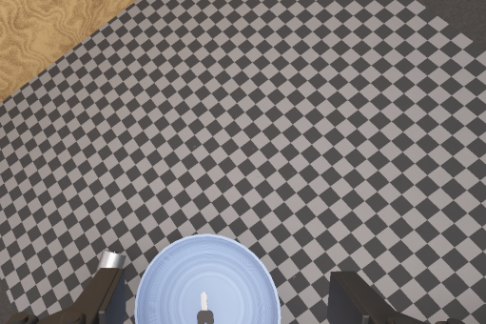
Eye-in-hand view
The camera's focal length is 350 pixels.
The surface at (243, 124) appears at a camera distance of 20.2 in.
In the wrist camera frame, the gripper points at the bowl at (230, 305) by going down.
Taken left-right from the claw, the bowl is located 1.0 in right.
